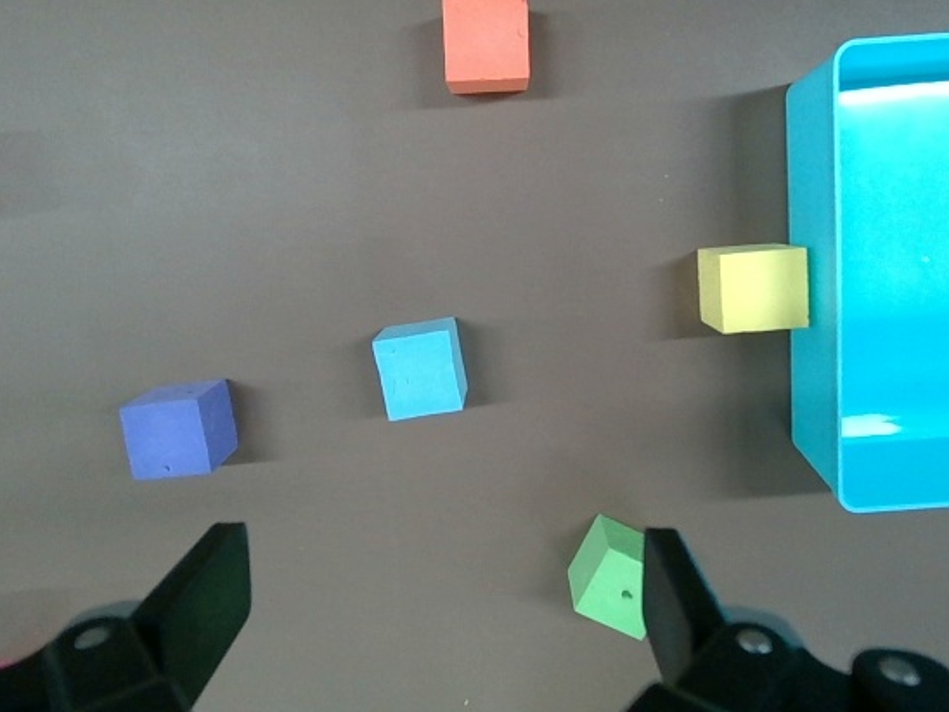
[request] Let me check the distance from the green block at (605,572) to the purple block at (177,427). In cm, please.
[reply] 34.8cm
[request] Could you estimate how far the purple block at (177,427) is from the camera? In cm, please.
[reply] 50.9cm
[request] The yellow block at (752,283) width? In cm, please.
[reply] 7.7cm
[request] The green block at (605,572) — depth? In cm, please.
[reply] 52.1cm
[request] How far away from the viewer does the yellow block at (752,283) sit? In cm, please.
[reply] 48.5cm
